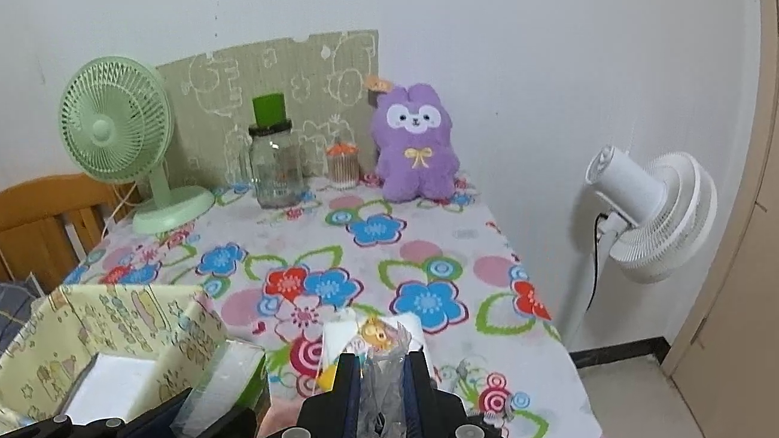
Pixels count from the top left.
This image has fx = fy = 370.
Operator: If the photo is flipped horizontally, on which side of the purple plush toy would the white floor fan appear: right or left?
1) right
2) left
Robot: 2
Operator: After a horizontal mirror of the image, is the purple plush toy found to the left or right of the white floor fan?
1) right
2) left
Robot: 1
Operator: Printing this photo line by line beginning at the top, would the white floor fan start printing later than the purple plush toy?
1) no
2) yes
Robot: 2
